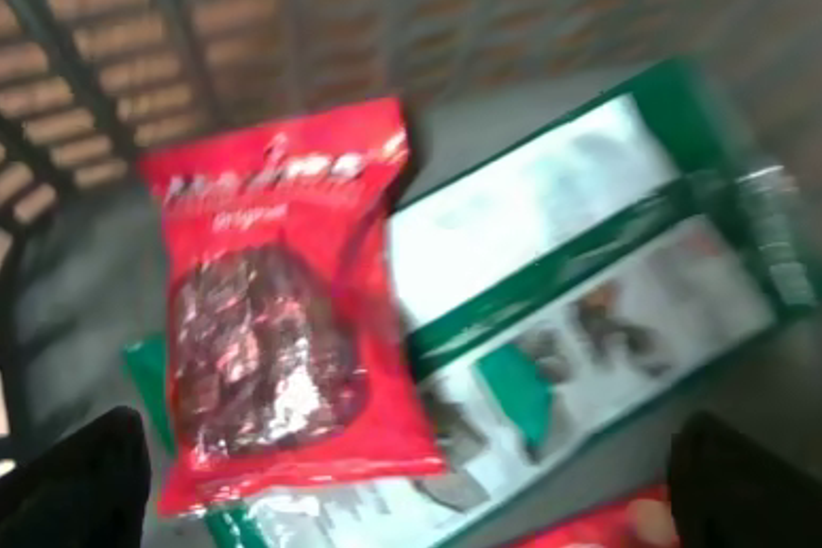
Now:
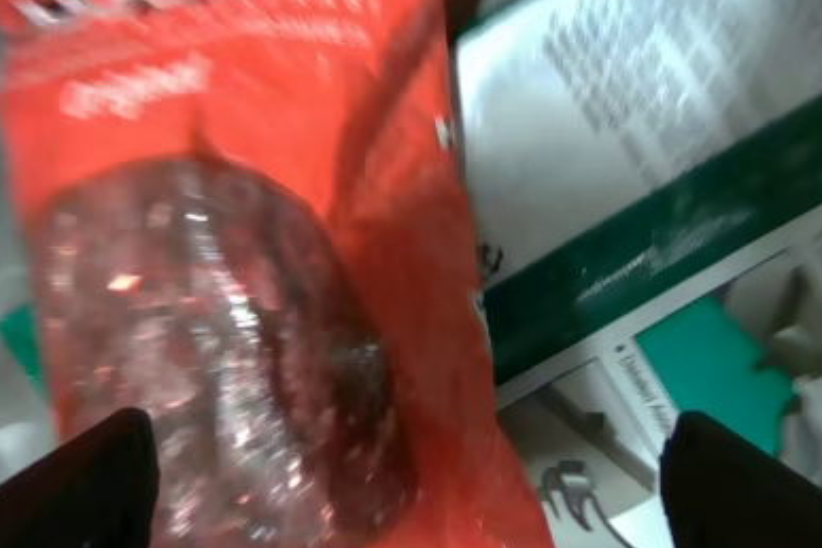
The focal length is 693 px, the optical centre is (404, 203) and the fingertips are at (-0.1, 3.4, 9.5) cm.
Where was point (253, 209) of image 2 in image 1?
[304, 272]
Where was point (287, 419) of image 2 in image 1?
[312, 370]
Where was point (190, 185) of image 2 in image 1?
[275, 258]
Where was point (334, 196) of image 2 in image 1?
[336, 275]
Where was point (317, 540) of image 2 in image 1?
[316, 434]
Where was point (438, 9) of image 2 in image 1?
[384, 198]
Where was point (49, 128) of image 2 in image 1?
[195, 237]
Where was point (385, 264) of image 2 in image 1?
[357, 310]
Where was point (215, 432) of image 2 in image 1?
[267, 382]
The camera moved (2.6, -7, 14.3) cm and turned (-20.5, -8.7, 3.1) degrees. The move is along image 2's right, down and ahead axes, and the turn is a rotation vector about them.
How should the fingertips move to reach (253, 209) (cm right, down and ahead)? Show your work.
In image 1: (304, 272)
Lens distortion: small
Without the rotation = (304, 272) rotated by (20.5, 8.7, -3.1) degrees = (407, 23)
Disparity in y = 23 - 209 = -186 px
Pixels from centre = 23 - 203 = -180 px
Depth = (focal length * move down - pixels from centre * move ahead) / disparity = (693 * (-7) - (-180) * 14.3) / (-186) = (-4851 - (-2574)) / (-186) = -2277 / (-186) = 12.2 cm
Right of the camera = (x - centre x) * depth / focal length = (253 - 404) * 12.2 / 693 = -2.7 cm
Down from the camera = (y - centre y) * depth / focal length = (209 - 203) * 12.2 / 693 = 0.1 cm
Offset = (right, down, depth) - fingertips = (-2.7, 0.1, 12.2) - (-0.1, 3.4, 9.5) = (-2.6, -3.3, 2.7) cm
Between the fingers? no
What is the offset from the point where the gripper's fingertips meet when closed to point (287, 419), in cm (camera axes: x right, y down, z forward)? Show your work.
In image 1: (312, 370)
Lens distortion: small
Without the rotation = (312, 370) rotated by (20.5, 8.7, -3.1) degrees = (422, 120)
Disparity in y = 120 - 419 = -299 px
Pixels from centre = 120 - 203 = -83 px
Depth = (focal length * move down - pixels from centre * move ahead) / disparity = (693 * (-7) - (-83) * 14.3) / (-299) = (-4851 - (-1186.9)) / (-299) = -3664.1 / (-299) = 12.3 cm
Right of the camera = (x - centre x) * depth / focal length = (287 - 404) * 12.3 / 693 = -2.1 cm
Down from the camera = (y - centre y) * depth / focal length = (419 - 203) * 12.3 / 693 = 3.8 cm
Offset = (right, down, depth) - fingertips = (-2.1, 3.8, 12.3) - (-0.1, 3.4, 9.5) = (-2.0, 0.4, 2.8) cm
Between the fingers? no
